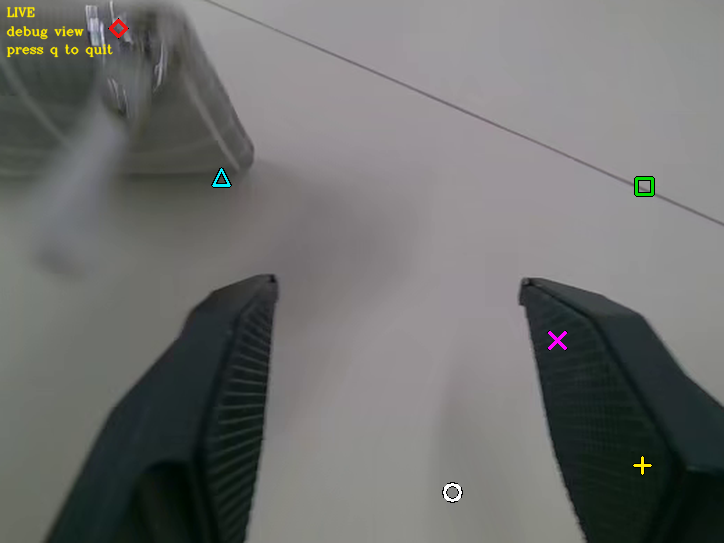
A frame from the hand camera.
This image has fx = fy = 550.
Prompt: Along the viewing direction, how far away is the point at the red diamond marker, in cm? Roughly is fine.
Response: 14

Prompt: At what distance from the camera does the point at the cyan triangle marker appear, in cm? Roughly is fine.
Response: 22

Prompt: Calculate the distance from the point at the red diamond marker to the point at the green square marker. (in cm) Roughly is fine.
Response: 21

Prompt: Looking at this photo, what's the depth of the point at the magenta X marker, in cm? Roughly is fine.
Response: 9

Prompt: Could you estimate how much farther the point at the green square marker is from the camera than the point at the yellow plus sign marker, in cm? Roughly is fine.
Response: 18

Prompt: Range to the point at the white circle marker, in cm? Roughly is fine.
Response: 15

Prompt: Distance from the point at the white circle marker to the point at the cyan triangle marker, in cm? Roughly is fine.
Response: 15

